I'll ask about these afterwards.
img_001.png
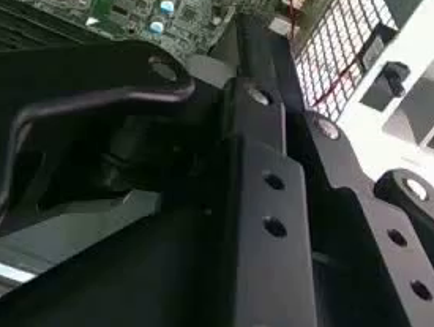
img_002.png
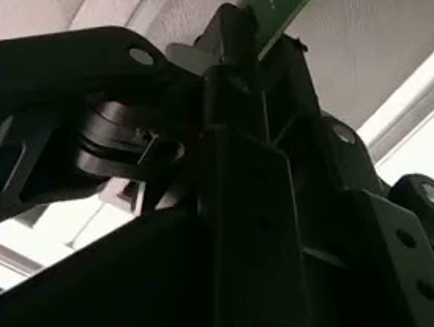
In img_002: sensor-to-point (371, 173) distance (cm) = 12.2
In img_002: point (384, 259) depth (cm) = 8.8
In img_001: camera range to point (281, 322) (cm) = 7.1
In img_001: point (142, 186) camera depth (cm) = 11.5
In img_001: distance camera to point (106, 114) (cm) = 10.2
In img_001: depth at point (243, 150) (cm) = 9.9
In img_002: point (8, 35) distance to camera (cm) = 17.5
